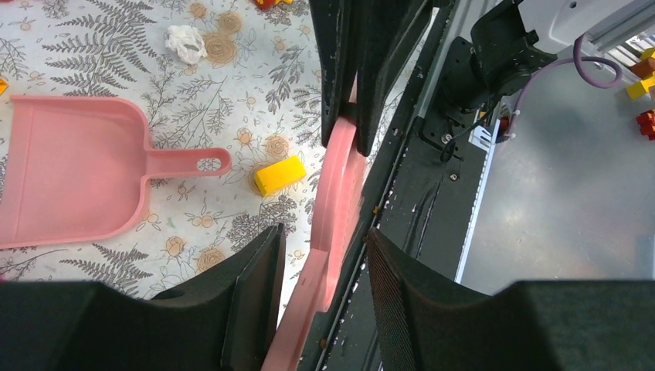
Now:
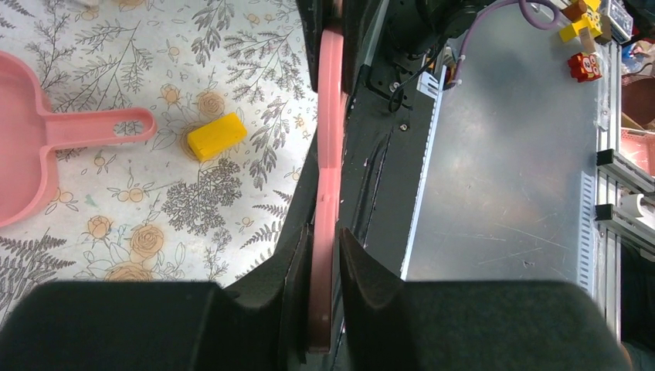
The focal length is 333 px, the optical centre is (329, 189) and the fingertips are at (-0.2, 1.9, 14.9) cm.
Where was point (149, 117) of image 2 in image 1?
[226, 156]
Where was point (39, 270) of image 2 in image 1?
[125, 277]
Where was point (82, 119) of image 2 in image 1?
[174, 155]
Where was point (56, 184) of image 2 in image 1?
[147, 206]
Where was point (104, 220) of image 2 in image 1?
[179, 241]
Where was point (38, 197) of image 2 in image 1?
[135, 216]
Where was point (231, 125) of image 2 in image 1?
[292, 166]
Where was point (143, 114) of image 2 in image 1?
[221, 152]
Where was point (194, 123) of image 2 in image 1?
[261, 162]
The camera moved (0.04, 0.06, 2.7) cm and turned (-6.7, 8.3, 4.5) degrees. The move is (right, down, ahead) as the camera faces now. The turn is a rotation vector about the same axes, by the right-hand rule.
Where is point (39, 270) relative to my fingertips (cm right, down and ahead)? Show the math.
Same point in image 1: (125, 277)
Lens distortion: small
With the camera's turn undone = (125, 277) rotated by (6.7, -8.3, -4.5) degrees = (66, 262)
Shift in x = 66 - 39 = 27 px
Pixels from centre = 66 - 329 = -263 px
Depth = (focal length × move right - pixels from centre × move ahead) / shift = (333 × 0.04 - (-263) × 2.7) / 27 = (13.32 - (-710.1)) / 27 = 723.42 / 27 = 26.8 cm
Right of the camera ≈ -23.7 cm
Down from the camera ≈ 6.6 cm
Offset = (right, down, depth) - fingertips = (-23.7, 6.6, 26.8) - (-0.2, 1.9, 14.9) = (-23.5, 4.7, 11.9) cm
If I closed now, would that point be between the fingertips? no
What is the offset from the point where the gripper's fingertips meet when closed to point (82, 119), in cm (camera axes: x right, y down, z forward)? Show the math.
Same point in image 1: (174, 155)
Lens distortion: small, but the shift is too small to rely on once the turn is undone
Estimated depth ≈ 26.5 cm
Right of the camera ≈ -19.9 cm
Down from the camera ≈ -5.6 cm
Offset = (right, down, depth) - fingertips = (-19.9, -5.6, 26.5) - (-0.2, 1.9, 14.9) = (-19.7, -7.5, 11.6) cm
If I closed now, would that point be between the fingertips? no
